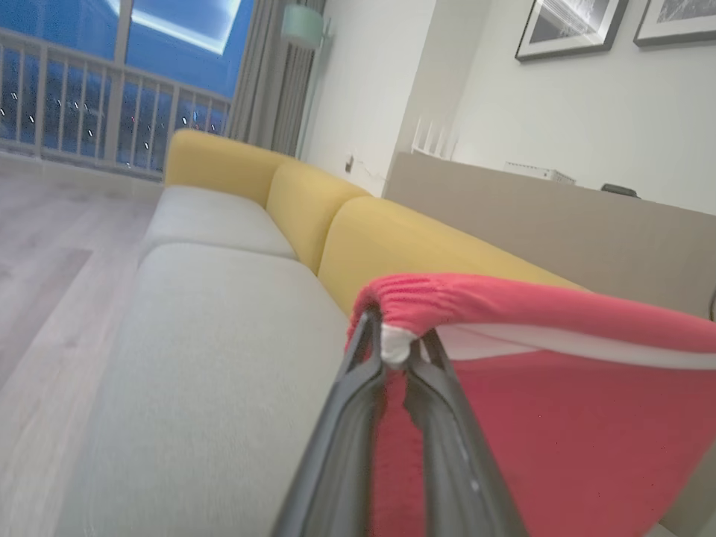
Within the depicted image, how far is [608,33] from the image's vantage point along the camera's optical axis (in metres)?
1.079

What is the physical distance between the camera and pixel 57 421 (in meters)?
0.903

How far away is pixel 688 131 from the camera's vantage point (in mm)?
870

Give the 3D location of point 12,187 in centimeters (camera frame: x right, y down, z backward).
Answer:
(-225.5, -52.9, -252.0)

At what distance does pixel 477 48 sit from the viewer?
168.5cm

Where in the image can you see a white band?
(610, 350)

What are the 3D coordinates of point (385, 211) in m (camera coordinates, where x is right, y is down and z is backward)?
(0.096, -0.189, -1.218)

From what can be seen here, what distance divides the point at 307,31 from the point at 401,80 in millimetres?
1338

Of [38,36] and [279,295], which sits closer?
[279,295]

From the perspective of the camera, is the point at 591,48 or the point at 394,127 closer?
the point at 591,48

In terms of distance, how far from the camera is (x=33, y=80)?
283.7cm

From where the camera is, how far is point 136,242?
2194mm

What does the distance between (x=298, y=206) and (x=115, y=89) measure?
2269mm

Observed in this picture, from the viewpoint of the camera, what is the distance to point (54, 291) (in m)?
1.466

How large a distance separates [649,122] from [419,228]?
727mm

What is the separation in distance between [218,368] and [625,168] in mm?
1185

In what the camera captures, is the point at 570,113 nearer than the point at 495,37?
Yes

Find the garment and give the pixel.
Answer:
(573, 425)

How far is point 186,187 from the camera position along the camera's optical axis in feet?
7.423
